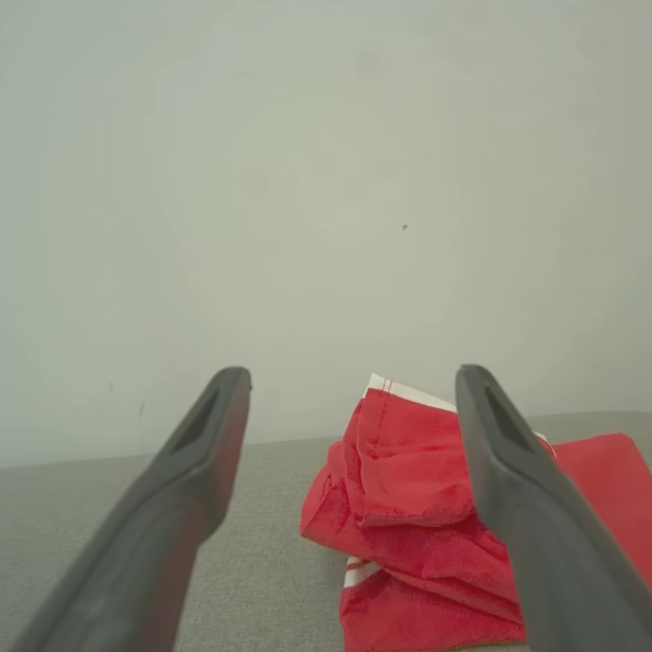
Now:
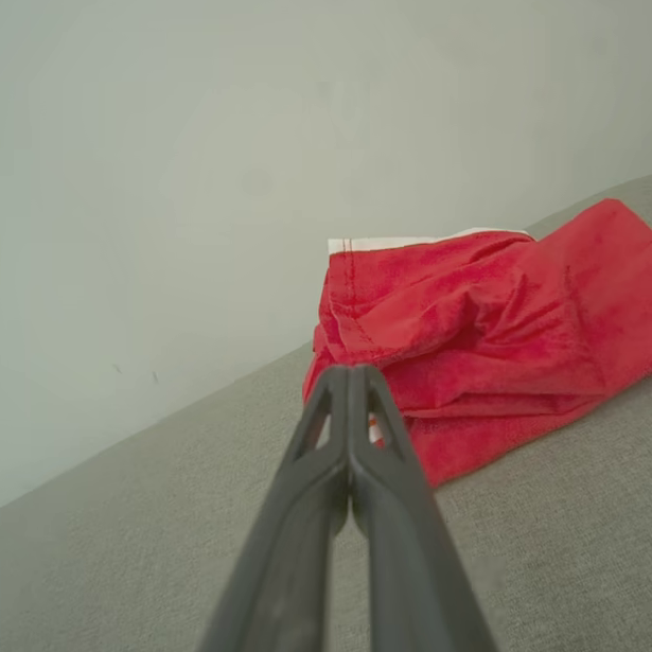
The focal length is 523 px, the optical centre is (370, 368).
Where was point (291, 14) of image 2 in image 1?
[404, 168]
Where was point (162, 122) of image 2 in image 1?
[259, 207]
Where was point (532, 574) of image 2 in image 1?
out of view
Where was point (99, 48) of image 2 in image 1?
[233, 128]
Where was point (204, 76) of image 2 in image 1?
[311, 186]
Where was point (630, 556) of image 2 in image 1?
out of view
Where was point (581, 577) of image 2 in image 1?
out of view
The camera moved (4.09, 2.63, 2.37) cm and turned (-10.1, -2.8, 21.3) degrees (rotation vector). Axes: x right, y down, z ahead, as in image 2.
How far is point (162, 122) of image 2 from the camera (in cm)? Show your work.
Match in image 1: (259, 207)
Lens distortion: small
With the camera's turn undone = (259, 207) rotated by (10.1, 2.8, -21.3) degrees = (208, 155)
Shift in x = 208 - 162 = 46 px
Pixels from centre = 208 - 370 = -162 px
Depth = (focal length * move right - pixels from centre * move ahead) / shift = (523 * 4.09 - (-162) * 2.37) / 46 = (2139.07 - (-383.94)) / 46 = 2523.01 / 46 = 54.8 cm
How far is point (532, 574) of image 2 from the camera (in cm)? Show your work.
Match in image 1: out of view, so can't triangulate
Depth by eye ≈ 24.6 cm
